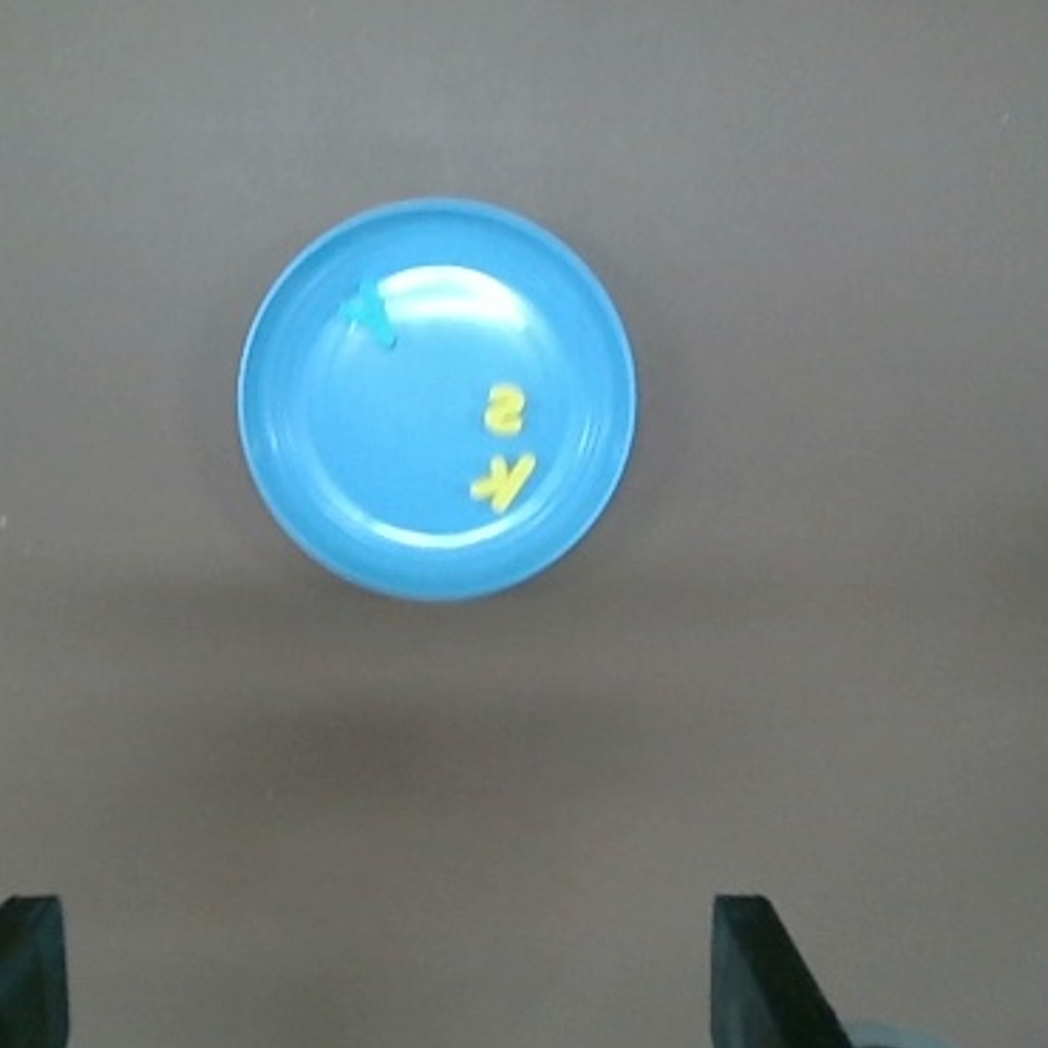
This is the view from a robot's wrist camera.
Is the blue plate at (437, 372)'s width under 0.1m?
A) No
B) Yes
A
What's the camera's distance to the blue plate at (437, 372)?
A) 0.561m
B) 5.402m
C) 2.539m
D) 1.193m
A
